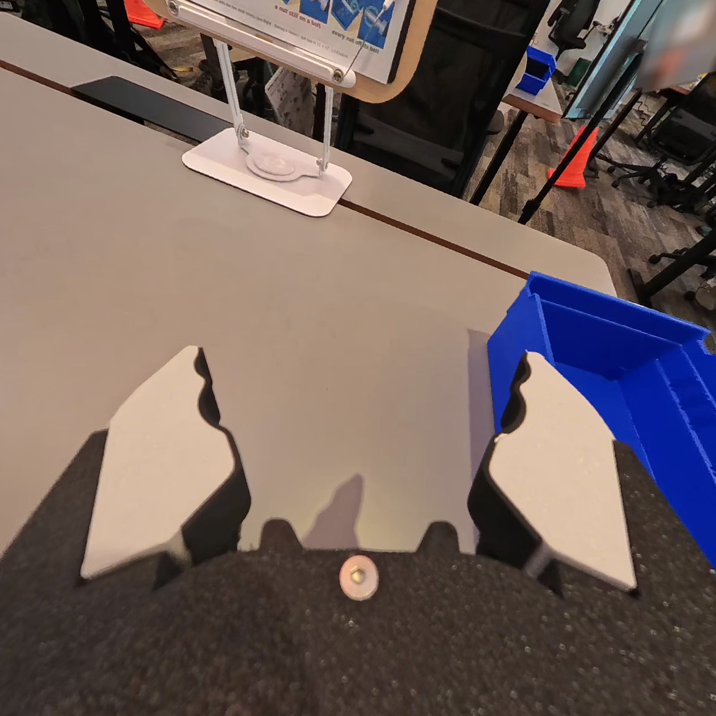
Please tell me the depth of point column 578, row 159 as seen from the camera. Give it in centimeters.
265.6 cm.
How far apart are point column 56, row 389 and point column 155, row 347 in real space, point to point (centimeters)?
7.3 cm.
What's the distance from my viewpoint to point column 83, row 368 (centimeters)?
26.2 cm.
Measure how much further back point column 202, row 143 is relative to point column 56, row 389. Give it in centimeters.
25.1 cm.
Which is farther out, point column 271, row 411 or point column 555, row 19?
Point column 555, row 19.
What distance is point column 155, row 347 from the camera at (centimeters)?
28.8 cm.
How far apart, point to point, are point column 271, row 411 and point column 578, row 159 (centimeters)?
352.7 cm.
